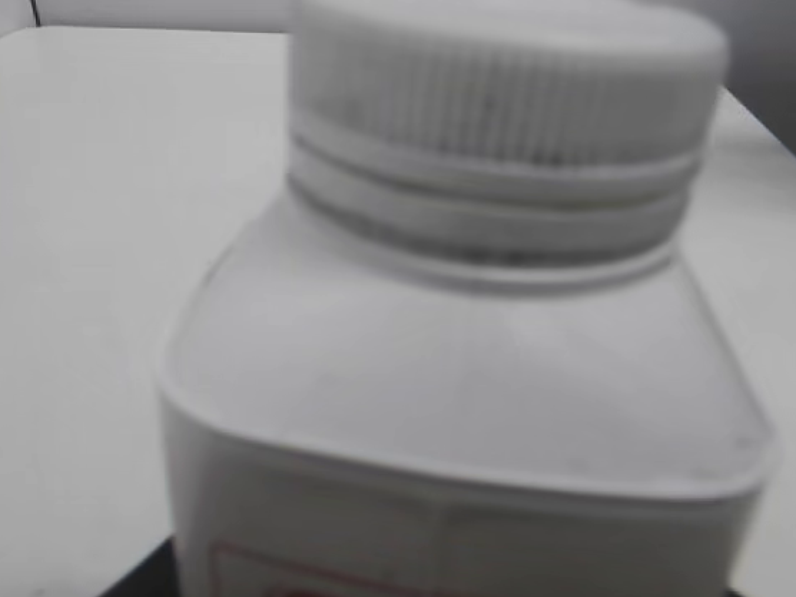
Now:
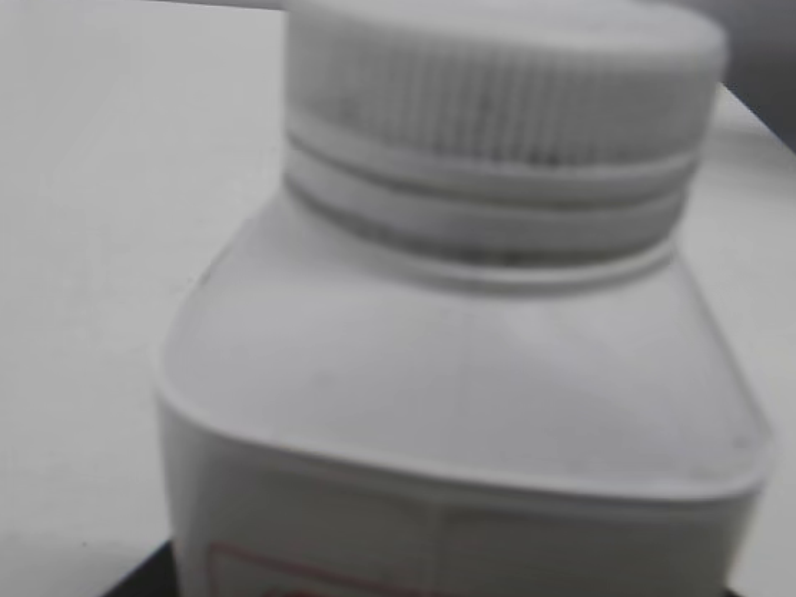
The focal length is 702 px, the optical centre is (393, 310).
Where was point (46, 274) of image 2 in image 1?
[82, 316]
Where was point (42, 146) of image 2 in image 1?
[69, 185]
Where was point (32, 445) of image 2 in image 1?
[79, 489]
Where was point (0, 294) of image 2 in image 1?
[40, 338]
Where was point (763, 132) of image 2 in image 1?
[771, 141]
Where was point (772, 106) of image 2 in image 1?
[781, 108]
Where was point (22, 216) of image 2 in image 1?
[55, 258]
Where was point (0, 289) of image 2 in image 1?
[40, 333]
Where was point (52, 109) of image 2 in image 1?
[76, 146]
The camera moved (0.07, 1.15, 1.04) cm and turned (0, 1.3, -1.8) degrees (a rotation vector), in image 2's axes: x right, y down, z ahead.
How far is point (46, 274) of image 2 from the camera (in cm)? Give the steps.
Same point in image 1: (82, 316)
Lens distortion: small
Without the rotation = (82, 316) rotated by (0, -1.3, 1.8) degrees = (63, 306)
Parallax in y = 306 − 274 = 32 px
Pixels from centre = 306 − 310 = -4 px
Depth = (focal length × move down − pixels from centre × move ahead) ÷ parallax = (702 × 1.15 − (-4) × 1.04) ÷ 32 = (807.3 − (-4.16)) ÷ 32 = 811.46 ÷ 32 = 25.4 cm
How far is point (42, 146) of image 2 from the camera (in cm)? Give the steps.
Same point in image 1: (69, 185)
Lens distortion: small
Without the rotation = (69, 185) rotated by (0, -1.3, 1.8) degrees = (54, 173)
Parallax in y = 173 − 146 = 27 px
Pixels from centre = 173 − 310 = -137 px
Depth = (focal length × move down − pixels from centre × move ahead) ÷ parallax = (702 × 1.15 − (-137) × 1.04) ÷ 27 = (807.3 − (-142.48)) ÷ 27 = 949.78 ÷ 27 = 35.2 cm
